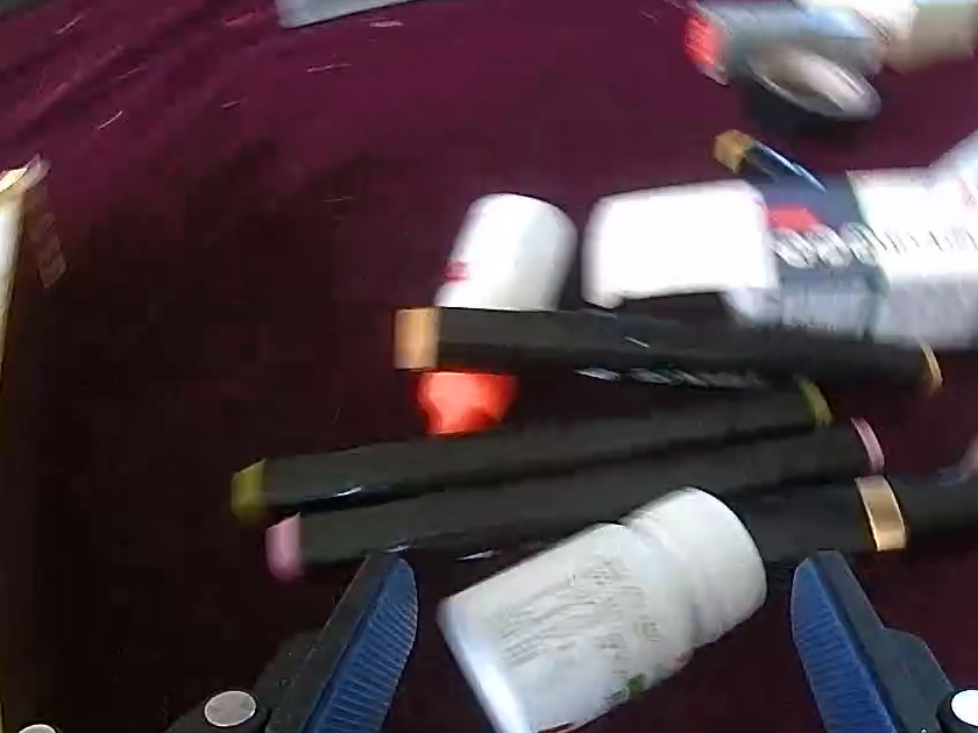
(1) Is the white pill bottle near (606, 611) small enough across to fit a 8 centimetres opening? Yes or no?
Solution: yes
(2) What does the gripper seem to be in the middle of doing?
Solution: Picking up a white bottle
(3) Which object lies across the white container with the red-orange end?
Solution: A black marker-like stick with tan ends lies across it.
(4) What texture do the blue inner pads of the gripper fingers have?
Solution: Ridged, with fine parallel lines
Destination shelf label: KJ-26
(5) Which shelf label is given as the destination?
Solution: KJ-26
